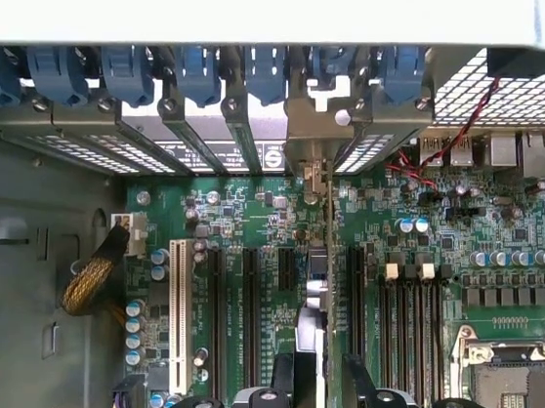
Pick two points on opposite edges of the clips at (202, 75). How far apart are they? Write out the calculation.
True size: about 1.2 cm
Endpoints: (176, 77), (217, 74)
Size in pixels = sqrt((217 - 176)^2 + (77 - 74)^2) = 41 px
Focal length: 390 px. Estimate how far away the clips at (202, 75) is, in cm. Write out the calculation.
Depth = focal length * true size / size in pixels = 390 * 1.2 / 41 = 11.4 cm
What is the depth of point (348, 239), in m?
0.232
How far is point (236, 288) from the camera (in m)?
0.229
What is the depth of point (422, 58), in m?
0.109
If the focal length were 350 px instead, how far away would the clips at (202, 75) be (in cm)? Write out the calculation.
Depth = focal length * true size / size in pixels = 350 * 1.2 / 41 = 10.2 cm
